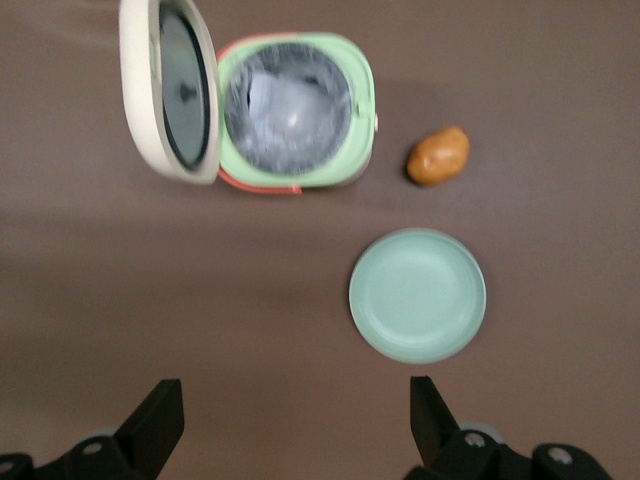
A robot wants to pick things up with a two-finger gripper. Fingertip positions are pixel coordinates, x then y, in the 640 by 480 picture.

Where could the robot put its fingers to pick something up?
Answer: [[425, 130], [450, 186]]

